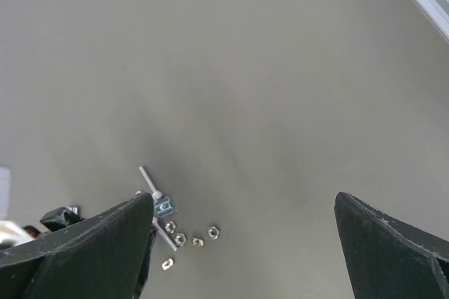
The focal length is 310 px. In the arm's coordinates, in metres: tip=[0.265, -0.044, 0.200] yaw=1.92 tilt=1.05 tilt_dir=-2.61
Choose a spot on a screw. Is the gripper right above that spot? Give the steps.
Screw: pixel (169, 261)
Going straight down, the gripper lands at: (297, 200)
Offset right in the image ≈ -0.149 m
Offset up in the image ≈ -0.072 m
Image right, in the arm's axes = (cos(yaw), sin(yaw)) = (cos(1.92), sin(1.92)) = (-0.342, 0.940)
Image up, in the arm's axes = (-sin(yaw), cos(yaw)) = (-0.940, -0.342)
Move = offset right × image right + offset up × image up = -0.149 × (-0.342, 0.940) + (-0.072) × (-0.940, -0.342) = (0.119, -0.115) m
New position = tip + move = (0.265, -0.044) + (0.119, -0.115) = (0.384, -0.159) m
Distance to move = √(0.119² + (-0.115)²) = 0.165 m
Lined up (within 0.02 m)? 0.165 ≥ 0.02, so no
